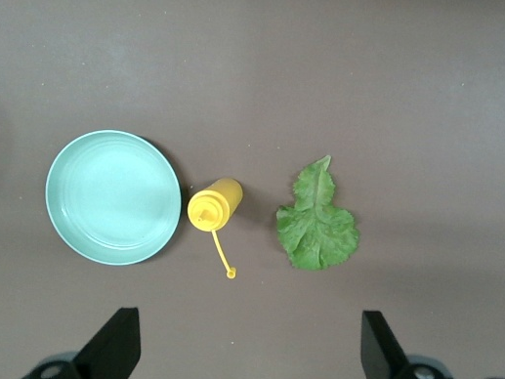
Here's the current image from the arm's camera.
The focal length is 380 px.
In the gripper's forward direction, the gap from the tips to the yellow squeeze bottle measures 251 mm.
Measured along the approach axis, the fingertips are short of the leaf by 390 mm.
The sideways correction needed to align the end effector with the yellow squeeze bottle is 59 mm to the left.
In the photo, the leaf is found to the right of the gripper.
